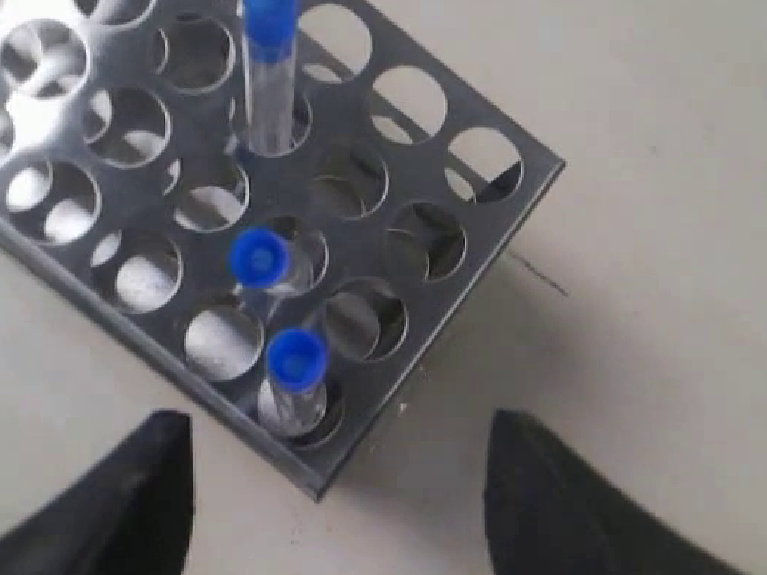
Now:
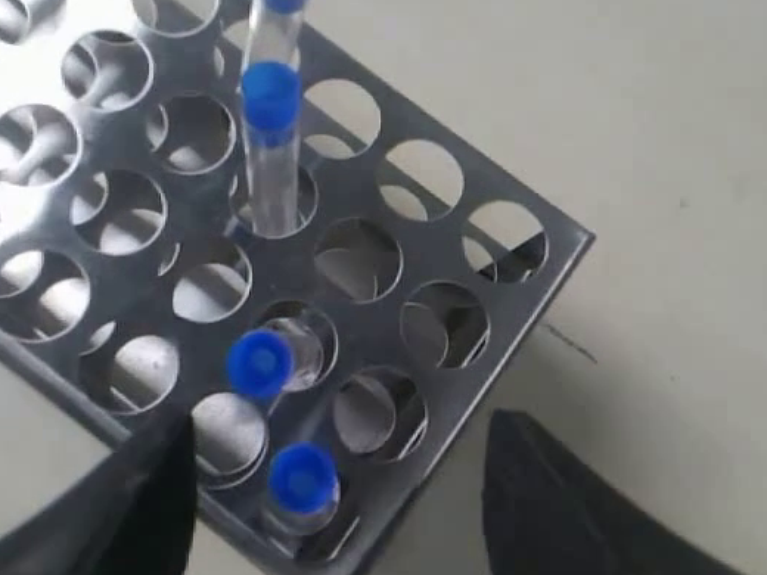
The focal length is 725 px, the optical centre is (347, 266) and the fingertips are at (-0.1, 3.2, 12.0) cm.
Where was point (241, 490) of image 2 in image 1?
[240, 381]
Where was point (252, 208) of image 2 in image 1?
[250, 128]
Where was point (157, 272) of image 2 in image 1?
[160, 188]
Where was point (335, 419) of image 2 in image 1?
[325, 329]
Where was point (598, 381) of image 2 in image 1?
[568, 313]
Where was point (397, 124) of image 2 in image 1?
[386, 52]
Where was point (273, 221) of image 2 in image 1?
[270, 139]
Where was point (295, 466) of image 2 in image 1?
[290, 351]
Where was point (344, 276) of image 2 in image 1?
[335, 201]
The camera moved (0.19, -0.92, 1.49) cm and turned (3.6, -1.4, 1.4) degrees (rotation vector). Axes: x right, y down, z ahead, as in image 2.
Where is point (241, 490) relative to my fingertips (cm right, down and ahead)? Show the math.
Same point in image 1: (240, 381)
Lens distortion: small
Corrected for the turn = (240, 381) rotated by (-3.6, 1.4, -1.4) degrees = (260, 430)
Parallax in y = 430 − 490 = -60 px
Pixels from centre = 430 − 266 = 164 px
Depth = (focal length × move down − pixels from centre × move ahead) / parallax = (725 × (-0.92) − 164 × 1.49) / (-60) = (-667 − 244.36) / (-60) = -911.36 / (-60) = 15.2 cm
Right of the camera = (x − centre x) × depth / focal length = (241 − 347) × 15.2 / 725 = -2.2 cm
Down from the camera = (y − centre y) × depth / focal length = (490 − 266) × 15.2 / 725 = 4.7 cm
Offset = (right, down, depth) − fingertips = (-2.2, 4.7, 15.2) − (-0.1, 3.2, 12.0) = (-2.1, 1.5, 3.2) cm
Between the fingers? no
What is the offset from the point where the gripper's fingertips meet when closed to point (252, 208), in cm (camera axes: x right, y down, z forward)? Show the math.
Same point in image 1: (250, 128)
Lens distortion: small
Corrected for the turn = (250, 128) rotated by (-3.6, 1.4, -1.4) degrees = (266, 177)
Parallax in y = 177 − 208 = -31 px
Pixels from centre = 177 − 266 = -89 px
Depth = (focal length × move down − pixels from centre × move ahead) / parallax = (725 × (-0.92) − (-89) × 1.49) / (-31) = (-667 − (-132.61)) / (-31) = -534.39 / (-31) = 17.2 cm
Right of the camera = (x − centre x) × depth / focal length = (252 − 347) × 17.2 / 725 = -2.3 cm
Down from the camera = (y − centre y) × depth / focal length = (208 − 266) × 17.2 / 725 = -1.4 cm
Offset = (right, down, depth) − fingertips = (-2.3, -1.4, 17.2) − (-0.1, 3.2, 12.0) = (-2.2, -4.6, 5.2) cm
Between the fingers? no
